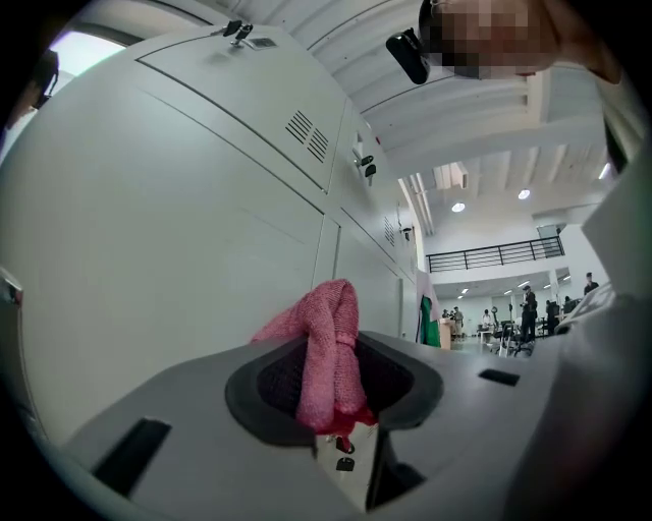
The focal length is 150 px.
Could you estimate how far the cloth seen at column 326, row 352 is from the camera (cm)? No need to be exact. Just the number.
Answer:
8
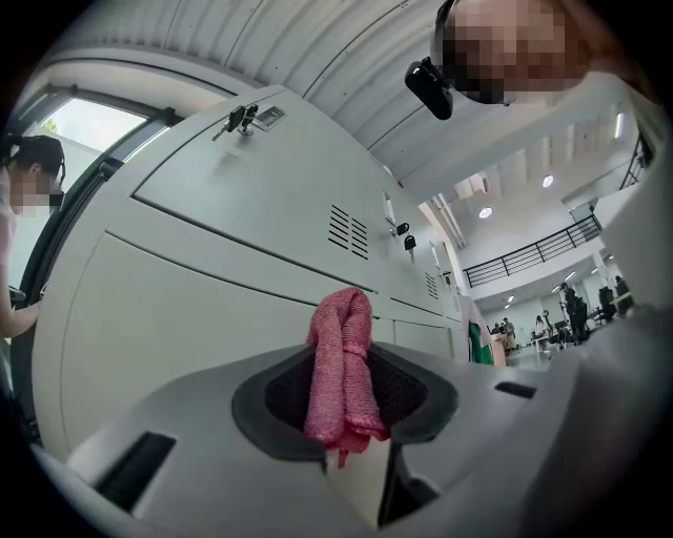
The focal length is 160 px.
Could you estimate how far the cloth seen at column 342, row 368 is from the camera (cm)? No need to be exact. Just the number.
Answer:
9
